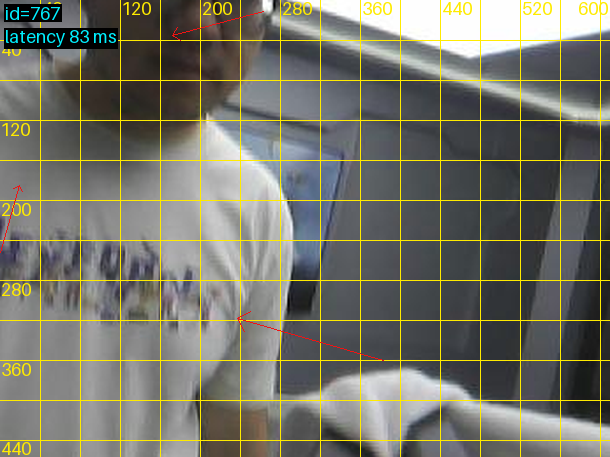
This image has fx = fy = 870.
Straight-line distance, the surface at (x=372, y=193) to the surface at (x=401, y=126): 36cm.
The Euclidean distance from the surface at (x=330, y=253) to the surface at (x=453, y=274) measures 79cm.
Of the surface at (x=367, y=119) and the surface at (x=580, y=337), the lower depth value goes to the surface at (x=367, y=119).
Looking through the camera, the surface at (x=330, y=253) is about 423cm away.
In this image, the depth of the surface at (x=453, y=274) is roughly 462cm.
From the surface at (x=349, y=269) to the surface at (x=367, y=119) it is 74cm.
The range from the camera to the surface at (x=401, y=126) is 428cm.
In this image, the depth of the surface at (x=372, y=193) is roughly 427cm.
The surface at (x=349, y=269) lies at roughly 430cm from the camera.
